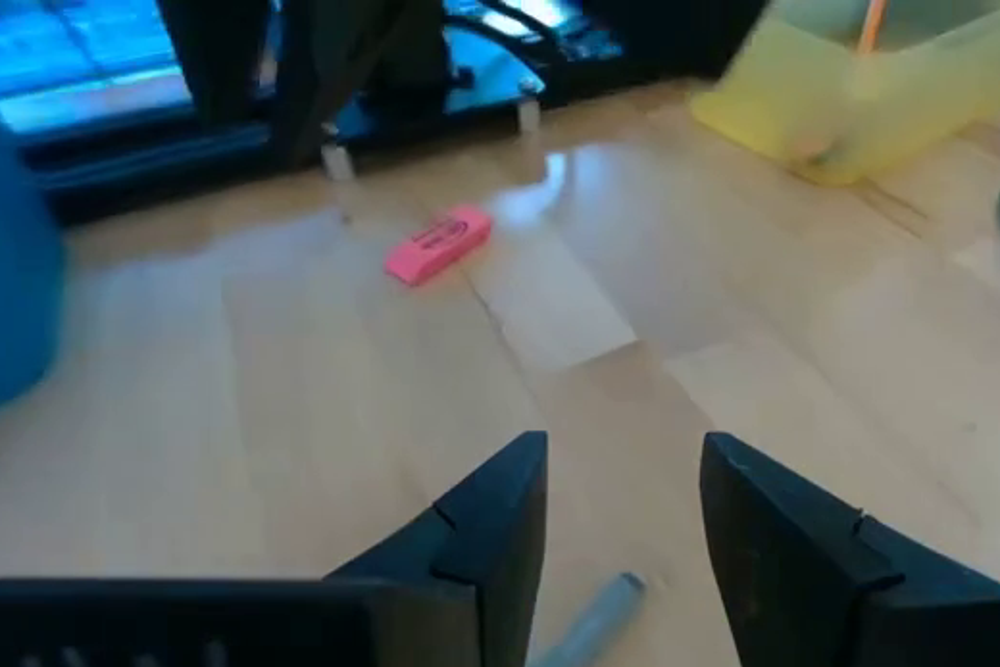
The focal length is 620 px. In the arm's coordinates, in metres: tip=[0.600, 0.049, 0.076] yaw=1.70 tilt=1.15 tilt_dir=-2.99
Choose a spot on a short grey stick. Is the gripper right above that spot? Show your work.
Short grey stick: pixel (587, 625)
Where the gripper would land: (627, 632)
Gap right in the image ~ -0.010 m
Gap up in the image ~ 0.000 m
Image right, in the arm's axes = (cos(yaw), sin(yaw)) = (cos(1.70), sin(1.70)) = (-0.129, 0.992)
Image up, in the arm's axes = (-sin(yaw), cos(yaw)) = (-0.992, -0.129)
Move = gap right * image right + gap up * image up = -0.010 * (-0.129, 0.992) + 0.000 * (-0.992, -0.129) = (0.001, -0.010) m
Goal = tip + move = (0.600, 0.049) + (0.001, -0.010) = (0.601, 0.039) m
Distance to move = sqrt(0.001**2 + (-0.010)**2) = 0.010 m
Lined up (within 0.02 m)? 0.010 < 0.02, so yes
